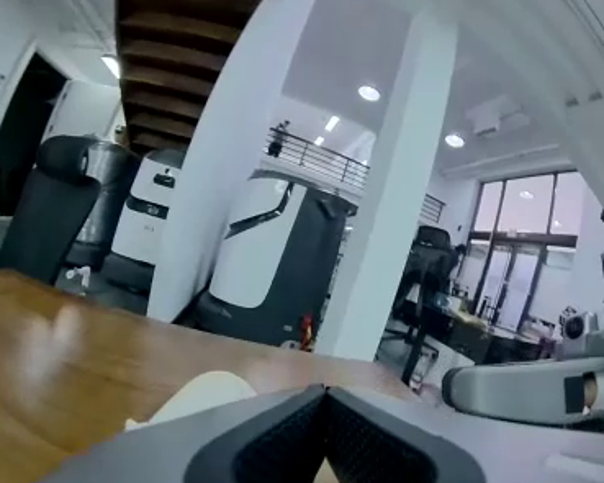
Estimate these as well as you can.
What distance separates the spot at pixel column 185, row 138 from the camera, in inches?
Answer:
106.1in.
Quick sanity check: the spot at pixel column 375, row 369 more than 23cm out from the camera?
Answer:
Yes.
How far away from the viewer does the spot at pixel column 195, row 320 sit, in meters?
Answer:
It's 1.413m away.
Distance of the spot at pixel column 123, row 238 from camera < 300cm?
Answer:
Yes.
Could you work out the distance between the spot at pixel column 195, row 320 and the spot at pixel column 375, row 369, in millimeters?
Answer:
It comes to 1216mm.
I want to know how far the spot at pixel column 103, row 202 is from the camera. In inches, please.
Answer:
Its depth is about 70.8in.
